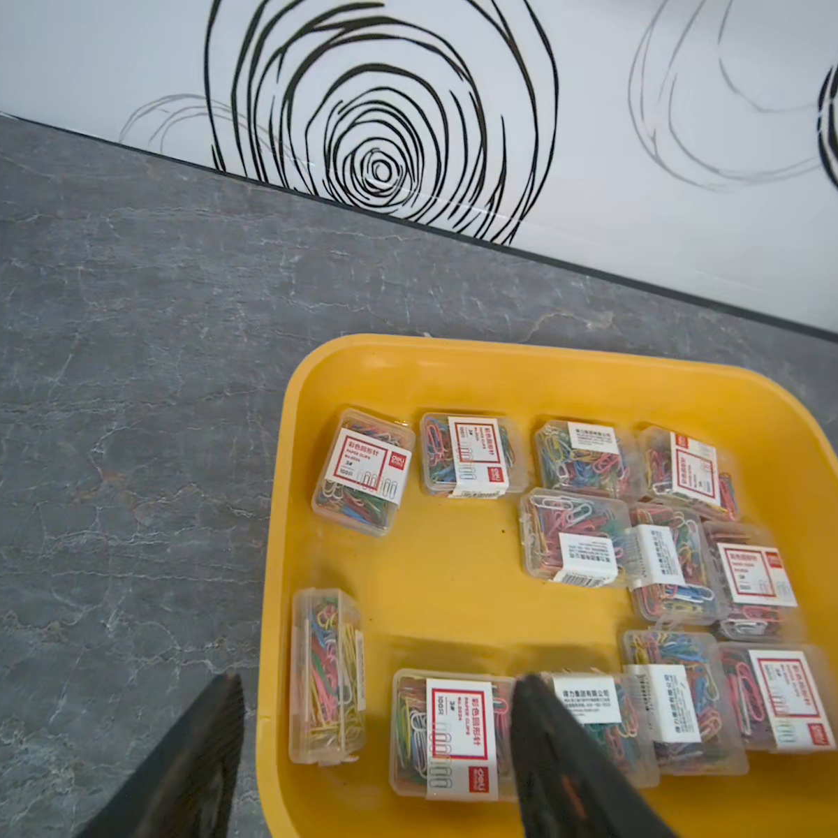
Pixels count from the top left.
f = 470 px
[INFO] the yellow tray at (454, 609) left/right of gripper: Right
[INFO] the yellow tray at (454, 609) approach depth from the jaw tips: 14.4 centimeters
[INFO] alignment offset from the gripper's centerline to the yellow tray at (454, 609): 4.7 centimeters right / 13.5 centimeters down
